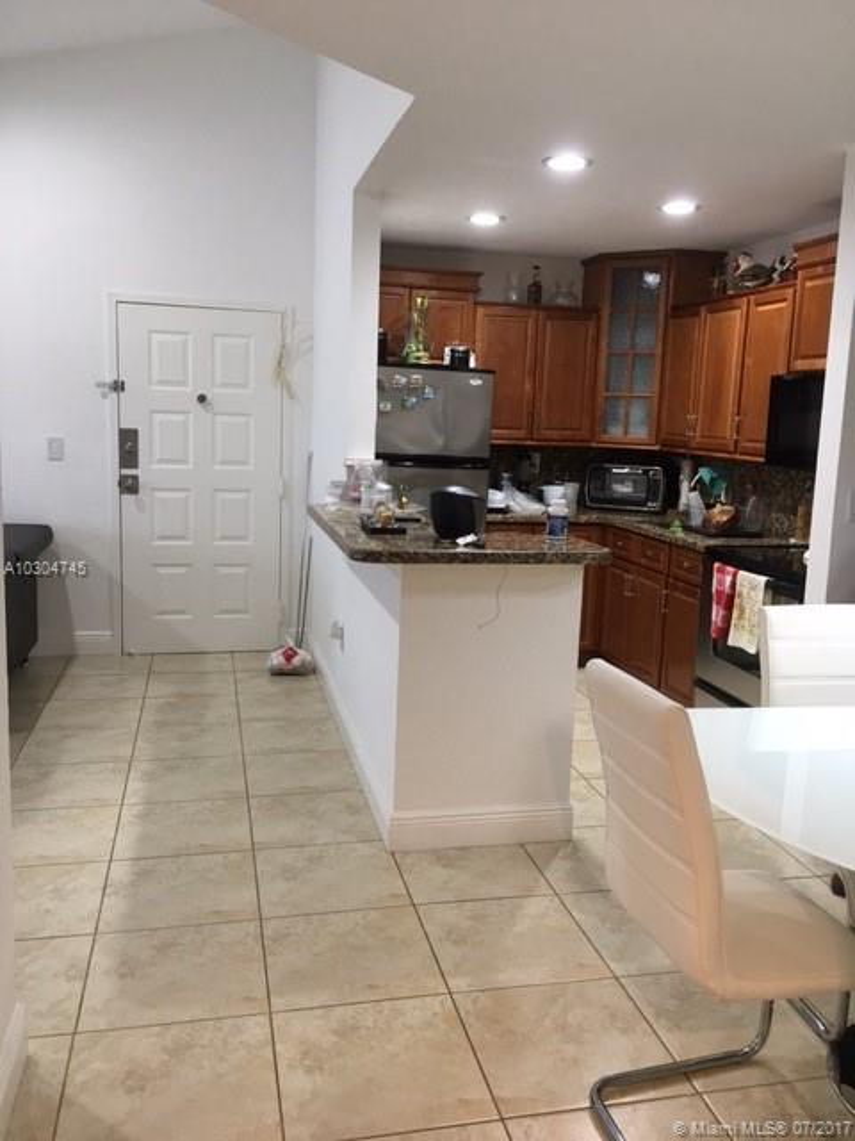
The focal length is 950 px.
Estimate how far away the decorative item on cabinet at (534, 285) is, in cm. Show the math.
Opposite edges: (534, 265), (534, 306)
Actual size: about 23.2 cm
Apparent size = 306 - 265 = 41 px
Distance from the camera = focal length * actual size / apparent size = 950 * 23.2 / 41 = 537.6 cm
